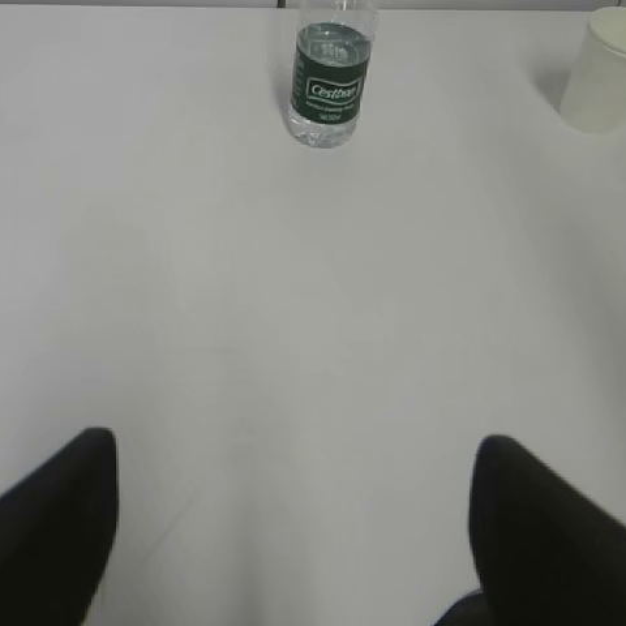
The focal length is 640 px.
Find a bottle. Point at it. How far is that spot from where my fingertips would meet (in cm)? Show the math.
Where the fingertips would meet: pixel (301, 460), depth ≈ 12.0 cm
Bottle: pixel (329, 78), depth ≈ 49.4 cm
Ahead = object depth − fingertip depth = 49.4 − 12.0 = 37.4 cm
Right of the fingertips ≈ 2.8 cm
Down from the fingertips ≈ -19.5 cm
Distance = √(ahead² + right² + down²) = √(37.4² + 2.8² + (-19.5)²) = 42.3 cm
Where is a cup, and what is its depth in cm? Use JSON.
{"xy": [614, 72], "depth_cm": 54.3}
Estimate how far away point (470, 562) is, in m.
0.339
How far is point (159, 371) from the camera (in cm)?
39.9
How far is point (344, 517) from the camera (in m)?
0.349
